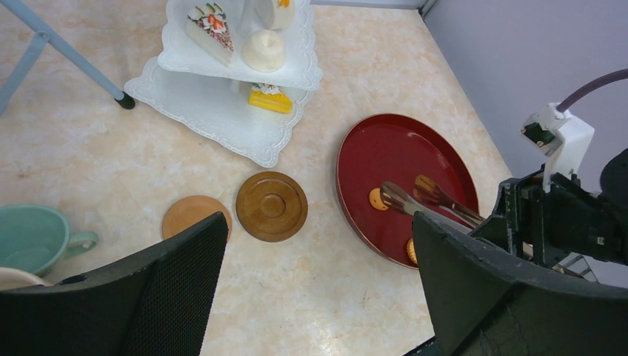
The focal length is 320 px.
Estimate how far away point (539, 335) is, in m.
0.063
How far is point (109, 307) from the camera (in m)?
0.067
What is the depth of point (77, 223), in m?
0.392
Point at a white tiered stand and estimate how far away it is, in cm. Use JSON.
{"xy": [197, 90], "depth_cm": 51.7}
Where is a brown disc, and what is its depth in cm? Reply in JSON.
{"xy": [271, 202], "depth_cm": 48.9}
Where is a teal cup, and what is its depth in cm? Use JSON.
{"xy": [38, 241], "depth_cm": 35.5}
